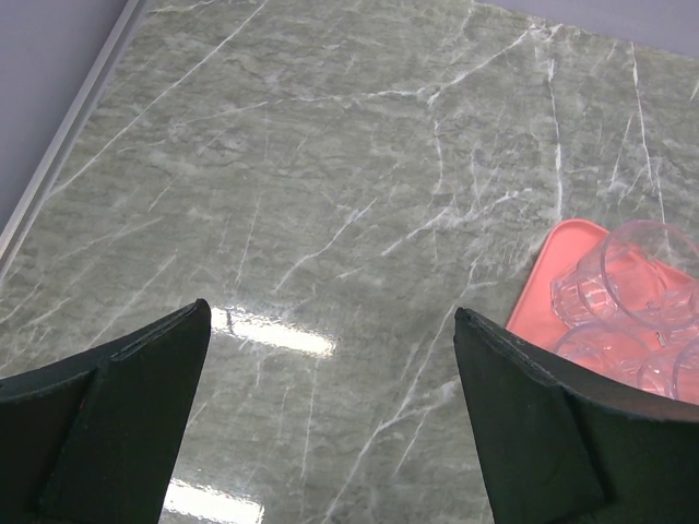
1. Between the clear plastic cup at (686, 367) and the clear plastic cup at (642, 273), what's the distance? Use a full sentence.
The distance of the clear plastic cup at (686, 367) from the clear plastic cup at (642, 273) is about 9.0 cm.
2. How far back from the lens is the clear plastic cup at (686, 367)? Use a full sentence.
The clear plastic cup at (686, 367) sits 37.8 cm from the camera.
